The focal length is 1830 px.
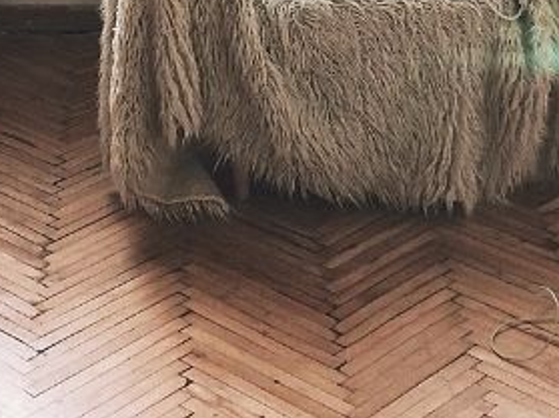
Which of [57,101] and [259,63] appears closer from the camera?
[259,63]

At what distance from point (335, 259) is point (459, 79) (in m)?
0.41

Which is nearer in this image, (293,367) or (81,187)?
(293,367)

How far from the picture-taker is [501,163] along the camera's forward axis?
356 centimetres

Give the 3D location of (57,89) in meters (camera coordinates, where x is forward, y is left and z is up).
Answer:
(4.16, 0.51, 0.28)

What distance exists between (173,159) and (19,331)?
585 millimetres

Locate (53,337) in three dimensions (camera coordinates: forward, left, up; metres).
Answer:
(3.09, 0.38, -0.22)

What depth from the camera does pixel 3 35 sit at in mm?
4480

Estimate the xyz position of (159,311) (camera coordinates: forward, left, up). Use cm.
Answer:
(319, 21, -18)

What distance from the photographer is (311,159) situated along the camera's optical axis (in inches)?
136

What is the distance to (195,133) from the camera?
3.42 m

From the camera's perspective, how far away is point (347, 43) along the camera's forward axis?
11.1 feet

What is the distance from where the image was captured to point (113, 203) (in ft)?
11.8

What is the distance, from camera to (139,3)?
3.35m

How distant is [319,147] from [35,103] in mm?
893

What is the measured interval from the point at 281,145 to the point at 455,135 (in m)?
0.33

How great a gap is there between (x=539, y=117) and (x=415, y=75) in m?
0.27

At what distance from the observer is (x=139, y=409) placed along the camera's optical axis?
2888 mm

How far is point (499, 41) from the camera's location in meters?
3.45

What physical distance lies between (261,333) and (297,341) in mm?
67

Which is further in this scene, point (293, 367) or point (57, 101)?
point (57, 101)
